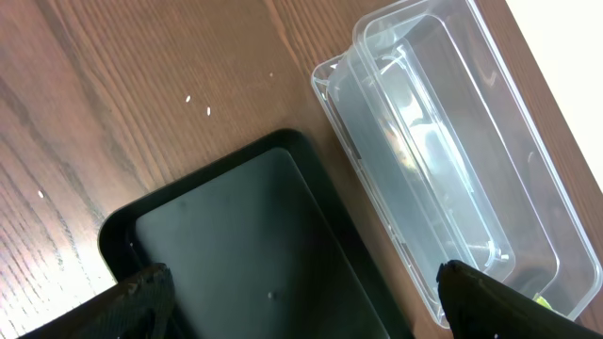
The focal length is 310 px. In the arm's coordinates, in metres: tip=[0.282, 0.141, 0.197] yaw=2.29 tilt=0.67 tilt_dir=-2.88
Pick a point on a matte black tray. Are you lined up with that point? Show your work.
Matte black tray: at (246, 226)
Going straight down, the gripper lands at: (230, 233)
Error right in the image ~ 0.014 m
Error up in the image ~ 0.007 m
Image right, in the arm's axes = (cos(yaw), sin(yaw)) = (cos(2.29), sin(2.29)) = (-0.659, 0.752)
Image up, in the arm's axes = (-sin(yaw), cos(yaw)) = (-0.752, -0.659)
Move = error right * image right + error up * image up = 0.014 * (-0.659, 0.752) + 0.007 * (-0.752, -0.659) = (-0.014, 0.006) m
Goal = tip + move = (0.282, 0.141) + (-0.014, 0.006) = (0.268, 0.147) m
Length of the move = sqrt((-0.014)**2 + 0.006**2) = 0.015 m
Lined up (within 0.02 m)? 0.015 < 0.02, so yes
